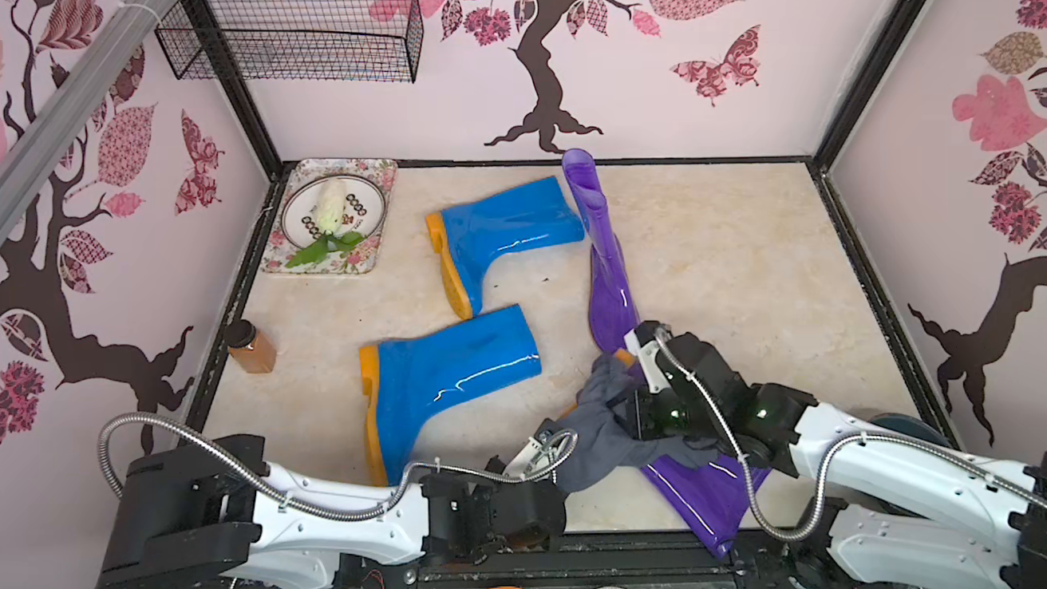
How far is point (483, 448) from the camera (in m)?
0.86
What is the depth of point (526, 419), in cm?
89.1
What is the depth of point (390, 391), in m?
0.86
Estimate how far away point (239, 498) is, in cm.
46.6
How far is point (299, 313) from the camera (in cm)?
101.6
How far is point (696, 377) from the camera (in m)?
0.62
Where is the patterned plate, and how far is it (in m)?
(364, 207), 1.145 m
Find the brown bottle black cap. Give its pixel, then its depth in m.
(253, 350), 0.876 m
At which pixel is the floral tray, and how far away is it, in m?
(283, 250), 1.086 m
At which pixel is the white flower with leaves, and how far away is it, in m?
(330, 198), 1.108 m
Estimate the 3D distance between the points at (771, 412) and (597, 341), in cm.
37.9
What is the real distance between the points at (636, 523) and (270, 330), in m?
0.66
